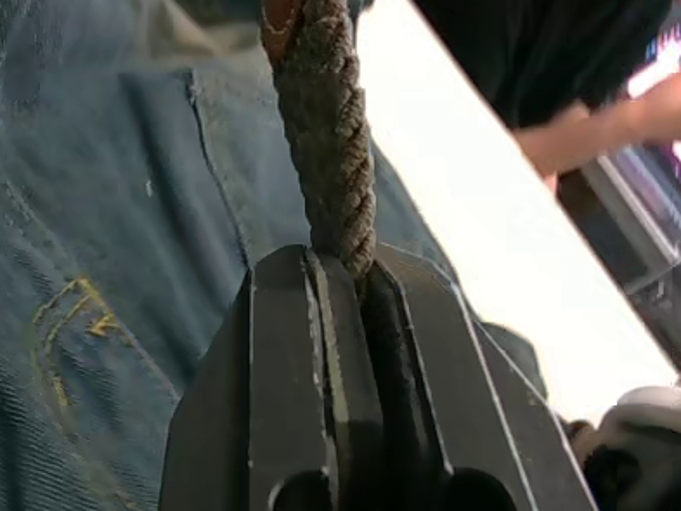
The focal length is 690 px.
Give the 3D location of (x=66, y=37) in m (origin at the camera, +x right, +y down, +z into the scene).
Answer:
(-0.079, -0.063, 0.191)

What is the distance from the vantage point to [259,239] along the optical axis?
23.0 centimetres

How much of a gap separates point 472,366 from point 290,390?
0.059 feet

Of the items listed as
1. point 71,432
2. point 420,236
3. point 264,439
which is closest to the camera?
point 264,439

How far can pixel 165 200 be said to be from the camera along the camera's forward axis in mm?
205

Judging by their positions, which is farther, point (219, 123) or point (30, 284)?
point (219, 123)

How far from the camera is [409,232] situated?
1.207ft

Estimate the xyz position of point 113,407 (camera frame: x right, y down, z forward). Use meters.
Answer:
(-0.053, 0.036, 0.155)

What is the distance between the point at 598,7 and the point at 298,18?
91.5cm

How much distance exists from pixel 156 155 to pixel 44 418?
0.311ft

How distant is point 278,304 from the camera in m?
0.07

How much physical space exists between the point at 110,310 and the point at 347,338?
115mm

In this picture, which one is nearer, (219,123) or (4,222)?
(4,222)

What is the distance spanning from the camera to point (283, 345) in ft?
0.21

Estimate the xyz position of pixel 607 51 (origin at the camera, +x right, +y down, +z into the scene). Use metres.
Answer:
(0.343, -0.264, 0.913)

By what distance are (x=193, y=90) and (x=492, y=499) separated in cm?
20.4

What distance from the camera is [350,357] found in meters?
0.07

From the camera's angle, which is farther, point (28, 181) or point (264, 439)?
point (28, 181)

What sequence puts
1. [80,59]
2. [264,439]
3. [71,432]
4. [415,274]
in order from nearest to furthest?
1. [264,439]
2. [415,274]
3. [71,432]
4. [80,59]

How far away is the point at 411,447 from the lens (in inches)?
2.39

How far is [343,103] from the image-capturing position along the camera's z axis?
0.09 meters

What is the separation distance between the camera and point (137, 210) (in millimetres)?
194
